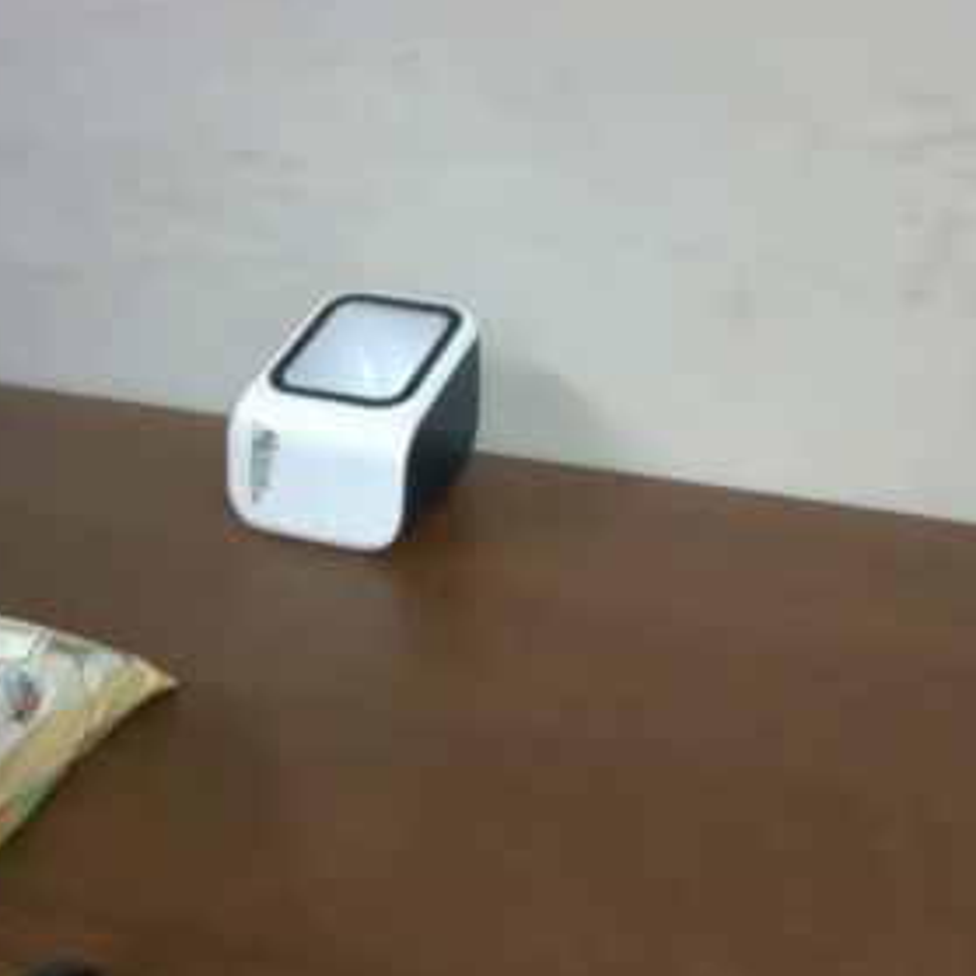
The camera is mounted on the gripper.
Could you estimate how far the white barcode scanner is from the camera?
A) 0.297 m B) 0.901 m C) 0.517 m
C) 0.517 m
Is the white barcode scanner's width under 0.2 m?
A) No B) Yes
B) Yes
